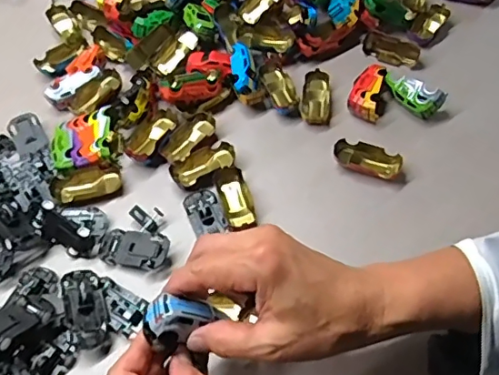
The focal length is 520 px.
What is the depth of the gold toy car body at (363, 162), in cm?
50.6
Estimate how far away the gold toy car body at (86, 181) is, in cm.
49.5
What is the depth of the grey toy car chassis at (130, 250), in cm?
45.3
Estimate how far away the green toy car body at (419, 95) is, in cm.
54.4
